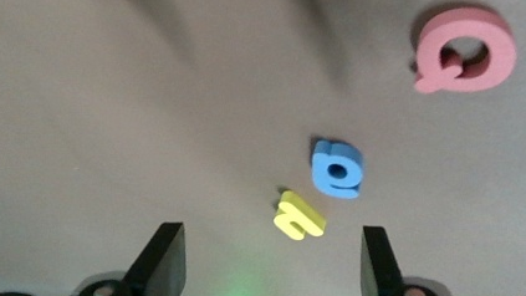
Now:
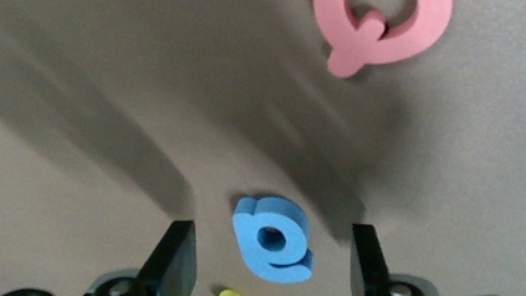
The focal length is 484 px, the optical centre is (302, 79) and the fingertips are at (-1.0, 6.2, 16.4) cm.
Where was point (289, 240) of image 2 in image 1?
[349, 174]
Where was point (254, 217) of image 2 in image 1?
[329, 157]
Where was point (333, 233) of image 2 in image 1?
[384, 176]
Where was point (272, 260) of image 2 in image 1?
[332, 183]
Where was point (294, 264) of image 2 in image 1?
[348, 188]
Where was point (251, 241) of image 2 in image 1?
[322, 170]
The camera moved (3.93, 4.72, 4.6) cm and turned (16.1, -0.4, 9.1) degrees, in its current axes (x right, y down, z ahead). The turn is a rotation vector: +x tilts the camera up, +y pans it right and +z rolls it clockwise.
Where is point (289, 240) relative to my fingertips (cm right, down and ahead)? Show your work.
In image 1: (349, 174)
Lens distortion: small
With the camera's turn undone = (349, 174) rotated by (-16.1, 0.4, -9.1) degrees = (385, 317)
Disparity in x = 385 − 289 = 96 px
Pixels from centre = 385 − 302 = 83 px
Depth = (focal length × move right − pixels from centre × move ahead) ÷ disparity = (484 × 3.93 − 83 × 4.6) ÷ 96 = (1902.12 − 381.8) ÷ 96 = 1520.32 ÷ 96 = 15.8 cm
Right of the camera = (x − centre x) × depth ÷ focal length = (289 − 302) × 15.8 ÷ 484 = -0.4 cm
Down from the camera = (y − centre y) × depth ÷ focal length = (240 − 79) × 15.8 ÷ 484 = 5.3 cm
Offset = (right, down, depth) − fingertips = (-0.4, 5.3, 15.8) − (-1.0, 6.2, 16.4) = (0.6, -0.9, -0.6) cm
Would the fingertips close on that exact spot? yes
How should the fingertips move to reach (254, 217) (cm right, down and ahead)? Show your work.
In image 1: (329, 157)
Lens distortion: small
With the camera's turn undone = (329, 157) rotated by (-16.1, 0.4, -9.1) degrees = (360, 300)
Disparity in x = 360 − 254 = 106 px
Pixels from centre = 360 − 302 = 58 px
Depth = (focal length × move right − pixels from centre × move ahead) ÷ disparity = (484 × 3.93 − 58 × 4.6) ÷ 106 = (1902.12 − 266.8) ÷ 106 = 1635.32 ÷ 106 = 15.4 cm
Right of the camera = (x − centre x) × depth ÷ focal length = (254 − 302) × 15.4 ÷ 484 = -1.5 cm
Down from the camera = (y − centre y) × depth ÷ focal length = (217 − 79) × 15.4 ÷ 484 = 4.4 cm
Offset = (right, down, depth) − fingertips = (-1.5, 4.4, 15.4) − (-1.0, 6.2, 16.4) = (-0.5, -1.8, -1.0) cm
Would the fingertips close on that exact spot? no
